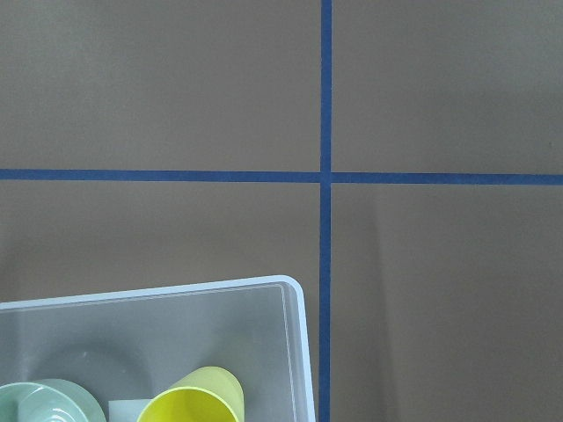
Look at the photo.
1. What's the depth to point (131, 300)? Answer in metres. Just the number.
0.370
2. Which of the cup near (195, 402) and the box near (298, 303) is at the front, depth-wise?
box
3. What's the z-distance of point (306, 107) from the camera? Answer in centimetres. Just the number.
38.0
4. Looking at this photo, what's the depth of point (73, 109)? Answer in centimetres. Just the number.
38.3
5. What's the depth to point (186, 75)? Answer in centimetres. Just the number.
38.4
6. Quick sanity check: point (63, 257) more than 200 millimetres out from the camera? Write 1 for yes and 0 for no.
1
